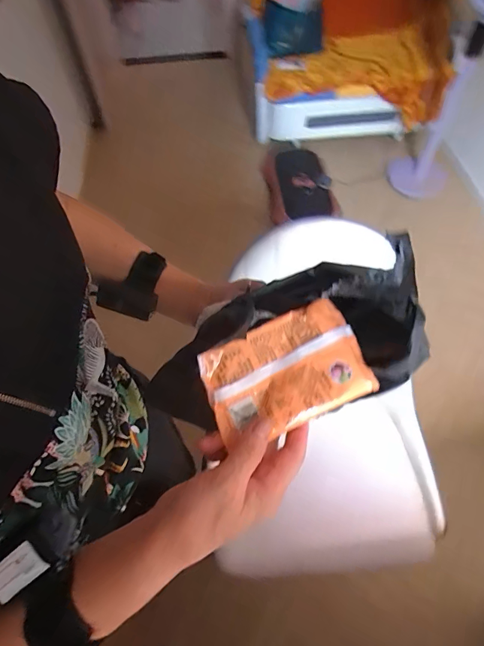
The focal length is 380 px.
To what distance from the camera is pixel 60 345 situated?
1.278 ft

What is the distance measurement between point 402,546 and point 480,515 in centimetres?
71.2

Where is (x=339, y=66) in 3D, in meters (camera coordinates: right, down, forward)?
(0.537, -1.406, 2.089)

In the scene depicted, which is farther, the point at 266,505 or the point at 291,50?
the point at 291,50

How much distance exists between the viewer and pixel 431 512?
2.682 feet

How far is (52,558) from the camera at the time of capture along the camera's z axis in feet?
0.875

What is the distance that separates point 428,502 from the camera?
0.822 metres

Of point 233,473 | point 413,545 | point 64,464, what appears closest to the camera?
point 233,473

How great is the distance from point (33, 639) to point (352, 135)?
96.78 inches

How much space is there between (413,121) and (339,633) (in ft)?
7.504

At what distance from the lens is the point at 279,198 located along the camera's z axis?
7.043 ft

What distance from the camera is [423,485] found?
0.835 m

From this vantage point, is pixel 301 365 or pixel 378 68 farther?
pixel 378 68

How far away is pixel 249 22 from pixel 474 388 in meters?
2.320

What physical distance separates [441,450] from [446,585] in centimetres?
46.1

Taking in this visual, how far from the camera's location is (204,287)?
1.646 feet

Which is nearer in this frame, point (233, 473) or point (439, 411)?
point (233, 473)

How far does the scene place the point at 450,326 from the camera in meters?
1.961

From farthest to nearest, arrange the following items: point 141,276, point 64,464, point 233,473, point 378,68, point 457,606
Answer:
1. point 378,68
2. point 457,606
3. point 141,276
4. point 64,464
5. point 233,473

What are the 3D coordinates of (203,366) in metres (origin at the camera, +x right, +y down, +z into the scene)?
(-0.031, 0.035, 0.310)

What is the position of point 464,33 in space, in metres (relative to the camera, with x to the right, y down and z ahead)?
(0.943, -1.224, 1.615)

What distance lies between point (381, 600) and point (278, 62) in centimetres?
246.5

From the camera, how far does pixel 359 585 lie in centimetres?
122.6
